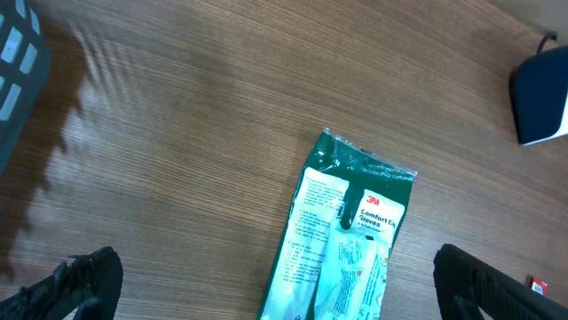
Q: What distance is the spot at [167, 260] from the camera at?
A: 0.270 m
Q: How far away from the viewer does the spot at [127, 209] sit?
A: 0.264 m
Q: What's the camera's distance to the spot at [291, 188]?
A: 0.308 m
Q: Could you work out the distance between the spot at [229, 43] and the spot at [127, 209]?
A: 0.192 m
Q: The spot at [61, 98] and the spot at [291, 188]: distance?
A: 0.230 m
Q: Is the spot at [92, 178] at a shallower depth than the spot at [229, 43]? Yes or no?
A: yes
